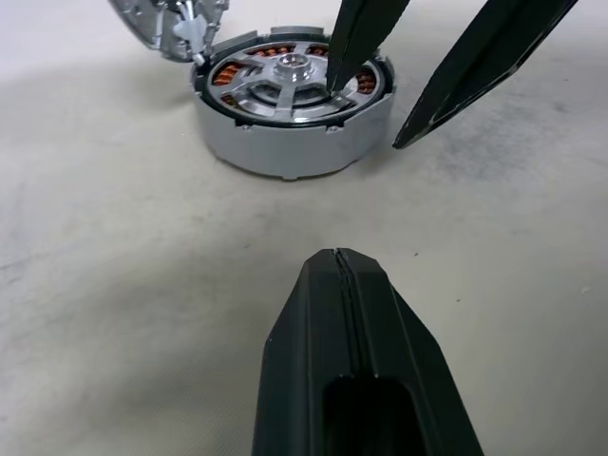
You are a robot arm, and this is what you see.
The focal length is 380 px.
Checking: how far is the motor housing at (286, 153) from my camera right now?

About 15.2 centimeters from the camera.

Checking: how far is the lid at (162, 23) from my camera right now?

About 15.6 centimeters from the camera.

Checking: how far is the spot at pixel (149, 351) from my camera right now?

About 11.5 centimeters from the camera.

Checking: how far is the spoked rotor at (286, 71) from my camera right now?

About 17.5 centimeters from the camera.

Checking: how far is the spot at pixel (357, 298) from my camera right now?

About 6.8 centimeters from the camera.

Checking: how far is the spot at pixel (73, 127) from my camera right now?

About 19.4 centimeters from the camera.

